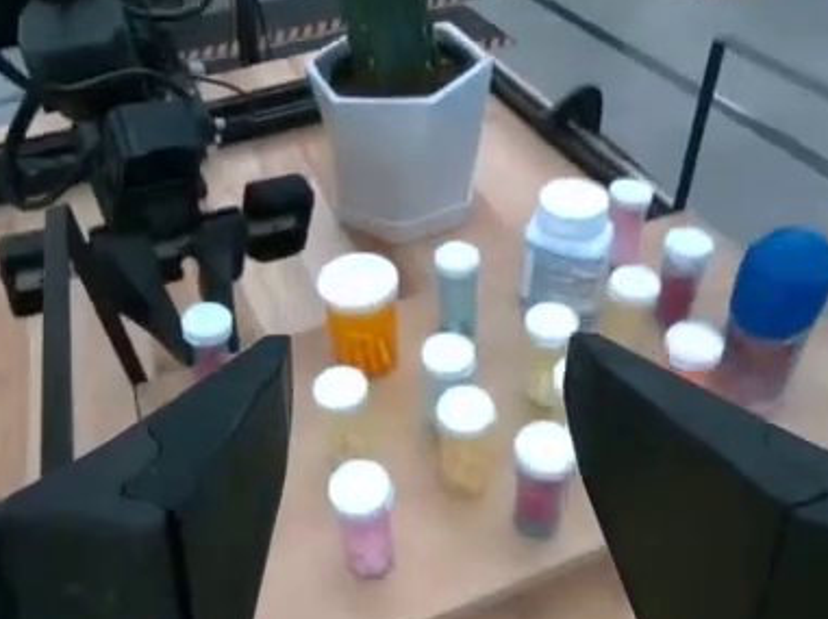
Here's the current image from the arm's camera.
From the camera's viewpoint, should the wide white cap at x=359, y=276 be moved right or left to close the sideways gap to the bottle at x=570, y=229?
right

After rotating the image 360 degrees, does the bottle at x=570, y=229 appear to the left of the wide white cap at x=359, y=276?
no

